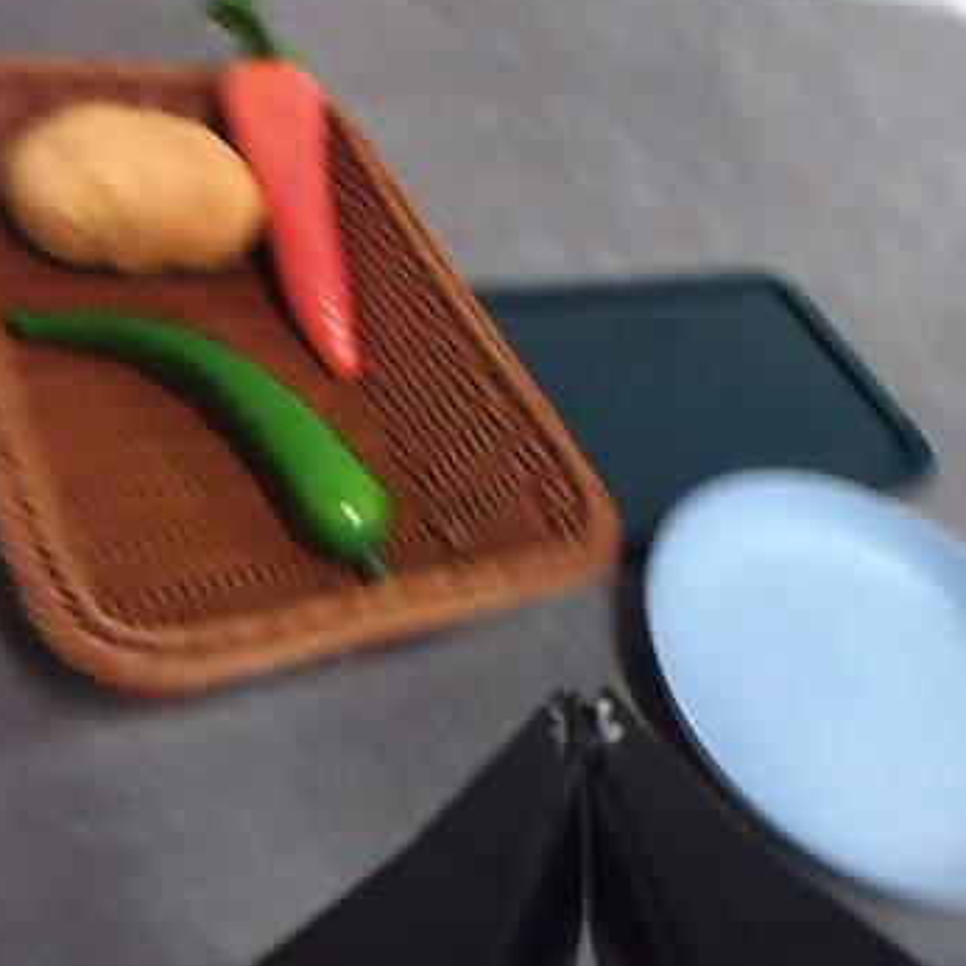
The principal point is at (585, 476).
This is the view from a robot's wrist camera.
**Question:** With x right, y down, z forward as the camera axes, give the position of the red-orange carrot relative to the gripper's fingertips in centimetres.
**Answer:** -11.3, -13.8, 37.9

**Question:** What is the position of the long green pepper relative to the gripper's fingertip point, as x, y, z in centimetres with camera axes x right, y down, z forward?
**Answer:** -12.6, -5.4, 31.8

